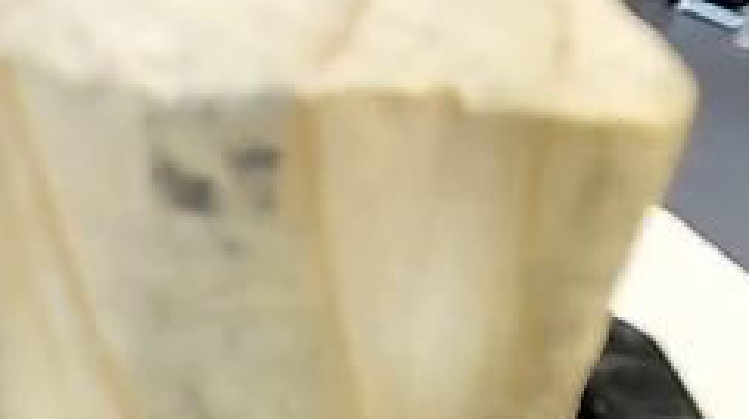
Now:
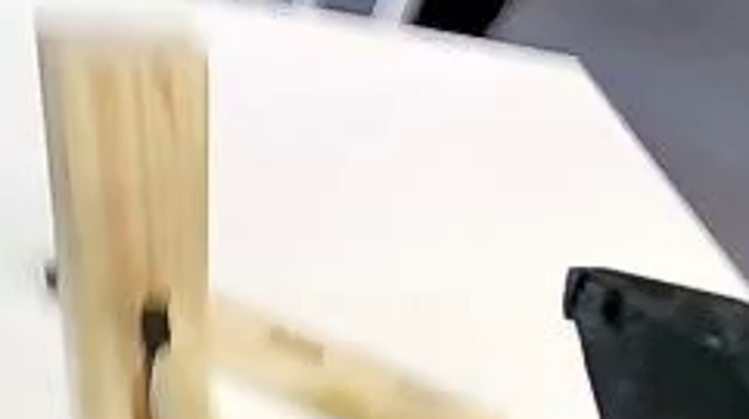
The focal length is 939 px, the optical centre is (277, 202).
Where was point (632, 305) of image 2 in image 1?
on the gripper
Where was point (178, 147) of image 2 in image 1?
moved
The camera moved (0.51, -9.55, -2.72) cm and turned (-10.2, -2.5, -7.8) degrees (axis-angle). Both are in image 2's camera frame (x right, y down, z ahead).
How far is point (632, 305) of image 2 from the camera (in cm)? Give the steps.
Same point in image 1: it moves with the camera, so can't triangulate
Depth by eye ≈ 8.9 cm
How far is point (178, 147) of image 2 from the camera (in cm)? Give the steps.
Same point in image 1: it moved, so can't triangulate
Depth by eye ≈ 20.9 cm
